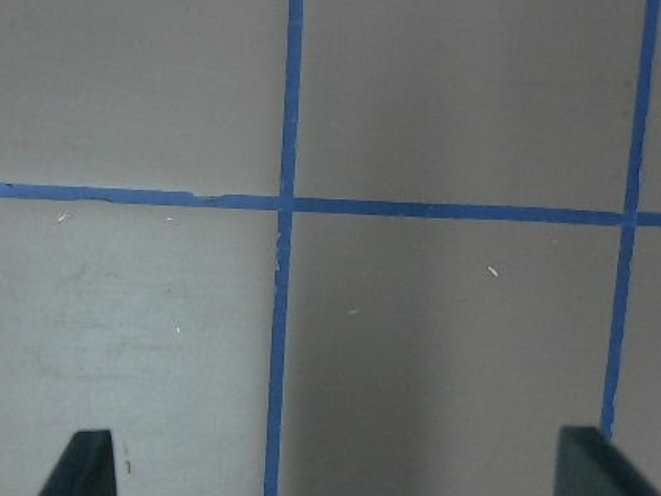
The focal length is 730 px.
**Question:** So how far away from us is point column 222, row 24 in this picture in centimeters?
**Answer:** 49.0 centimeters

**Question:** Camera-to-point column 236, row 397 range in centimeters?
**Answer:** 50.4 centimeters

**Question:** What's the depth to point column 346, row 391 in centimeters?
**Answer:** 51.2 centimeters

**Question:** distance from camera to point column 550, row 251 in centimeters?
**Answer:** 52.2 centimeters

**Question:** What's the z-distance of point column 138, row 316 from the camera in centimeters?
**Answer:** 49.5 centimeters

